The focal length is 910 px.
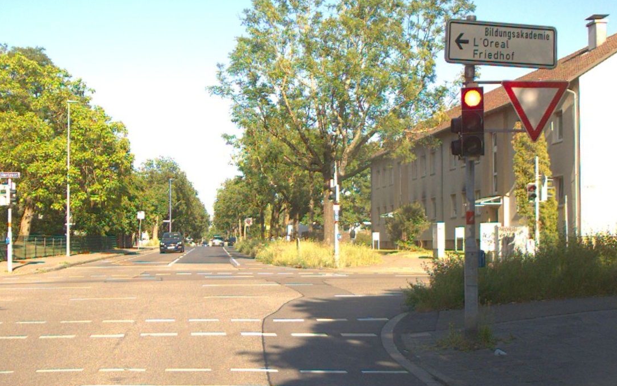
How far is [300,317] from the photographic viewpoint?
15.4 metres

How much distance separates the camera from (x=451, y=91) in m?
40.2

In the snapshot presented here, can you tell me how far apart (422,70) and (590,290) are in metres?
24.1

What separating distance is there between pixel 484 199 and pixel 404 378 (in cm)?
3877

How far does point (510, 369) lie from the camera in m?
9.80

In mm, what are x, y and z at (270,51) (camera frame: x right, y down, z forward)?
(-1616, -5669, 38588)

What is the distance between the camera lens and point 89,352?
10.9 meters

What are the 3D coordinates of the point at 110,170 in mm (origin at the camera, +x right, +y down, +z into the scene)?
(-12211, -1330, 55693)

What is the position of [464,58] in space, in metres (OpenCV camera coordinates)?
(1.92, -1.58, 11.54)

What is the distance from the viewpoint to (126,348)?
444 inches

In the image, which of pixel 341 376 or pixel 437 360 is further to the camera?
pixel 437 360

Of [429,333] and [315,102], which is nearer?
[429,333]

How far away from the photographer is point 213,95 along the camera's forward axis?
40449mm

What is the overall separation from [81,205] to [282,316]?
3975cm

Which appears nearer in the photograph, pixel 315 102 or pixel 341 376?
pixel 341 376

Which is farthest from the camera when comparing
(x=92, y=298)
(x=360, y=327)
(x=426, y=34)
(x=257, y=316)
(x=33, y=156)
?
(x=33, y=156)

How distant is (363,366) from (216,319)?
5194mm

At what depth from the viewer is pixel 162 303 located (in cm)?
1804

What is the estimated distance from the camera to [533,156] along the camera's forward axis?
35906 millimetres

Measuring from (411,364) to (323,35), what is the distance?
2674 cm

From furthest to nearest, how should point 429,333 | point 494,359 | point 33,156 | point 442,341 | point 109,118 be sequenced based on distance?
point 109,118 > point 33,156 > point 429,333 > point 442,341 > point 494,359

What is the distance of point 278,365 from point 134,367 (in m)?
1.58

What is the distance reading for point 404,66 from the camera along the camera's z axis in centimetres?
3635
